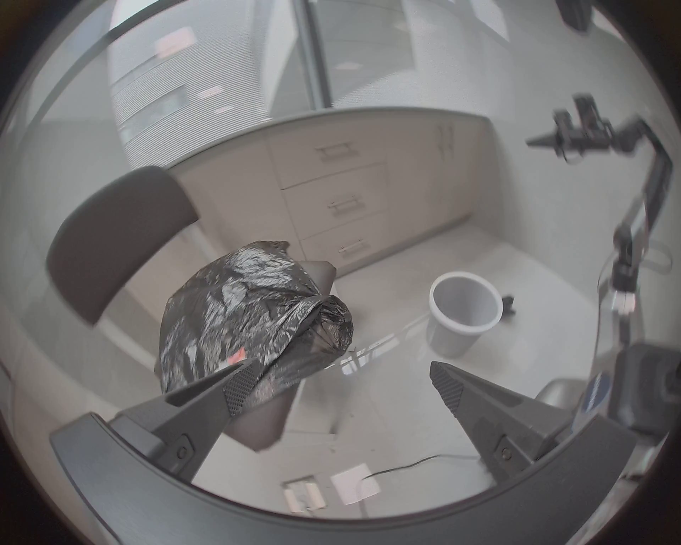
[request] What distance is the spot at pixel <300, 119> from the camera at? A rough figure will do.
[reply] around 487 millimeters
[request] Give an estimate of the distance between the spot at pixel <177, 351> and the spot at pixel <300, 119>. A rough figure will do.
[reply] around 706 millimeters
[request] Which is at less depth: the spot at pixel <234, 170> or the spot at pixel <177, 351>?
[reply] the spot at pixel <177, 351>
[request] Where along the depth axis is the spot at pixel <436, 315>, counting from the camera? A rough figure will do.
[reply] around 481 millimeters
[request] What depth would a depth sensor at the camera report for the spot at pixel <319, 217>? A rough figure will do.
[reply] around 730 millimeters
